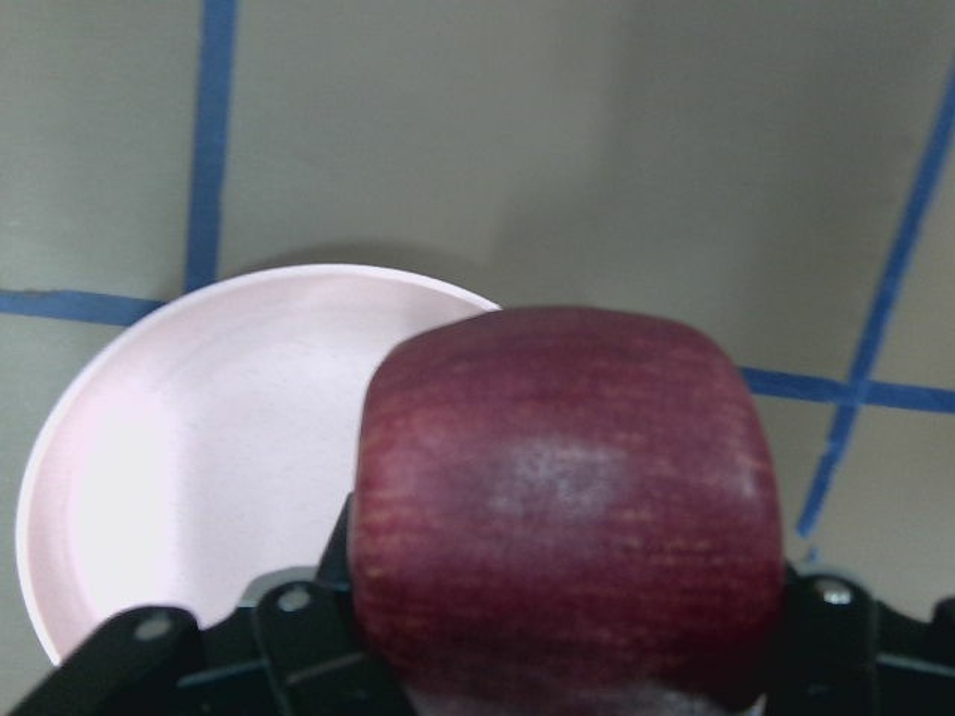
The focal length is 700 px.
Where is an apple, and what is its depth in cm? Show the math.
Pixel: (564, 551)
Endpoints: (352, 511), (778, 511)
Apparent span = 778 - 352 = 426 px
Real span: about 6.6 cm
Depth = focal length * real span / apparent span = 700 * 6.6 / 426 = 10.8 cm
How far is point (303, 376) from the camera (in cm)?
23.6
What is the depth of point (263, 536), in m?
0.251
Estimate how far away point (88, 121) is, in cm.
20.9
